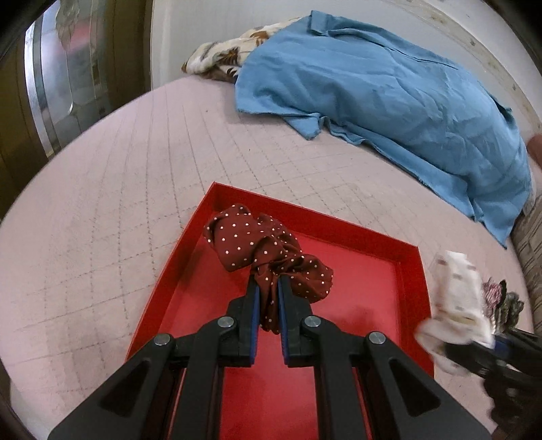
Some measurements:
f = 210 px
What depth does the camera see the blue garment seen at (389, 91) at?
33.9 centimetres.
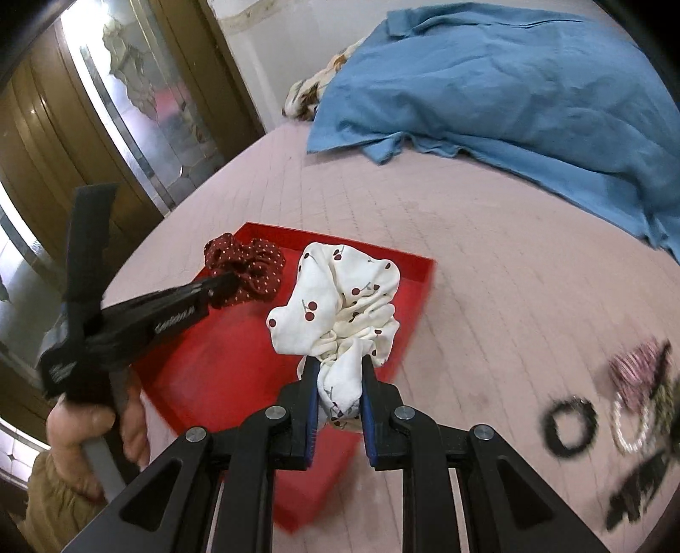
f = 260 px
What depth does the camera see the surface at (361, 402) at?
9.2 centimetres.
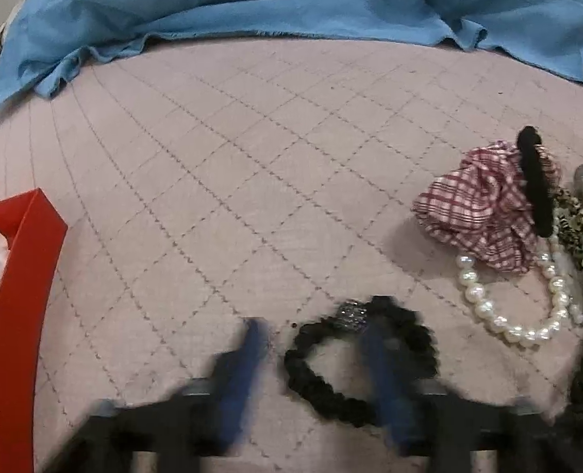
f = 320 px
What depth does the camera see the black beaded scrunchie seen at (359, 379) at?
11.4 centimetres.
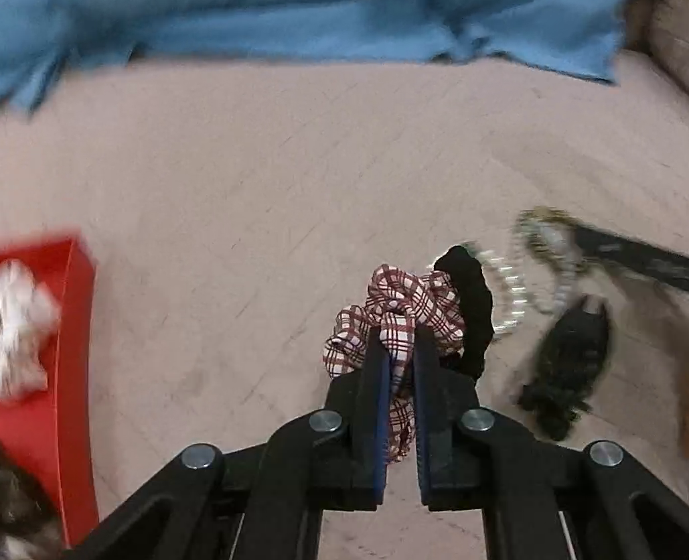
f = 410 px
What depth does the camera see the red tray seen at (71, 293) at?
21.0 centimetres.
